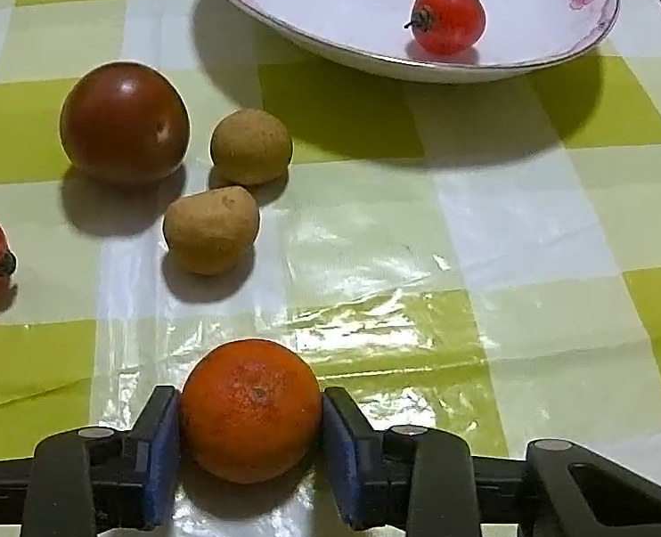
The estimated depth of point <409, 232> from the camera is 214 mm.
Relative to the camera, point <311, 426> sits at a depth of 140 mm.
In camera coordinates, point <633, 117> has a depth of 253 mm.
Taking point <11, 147> as the reference, point <365, 4> is farther away by 53 mm.
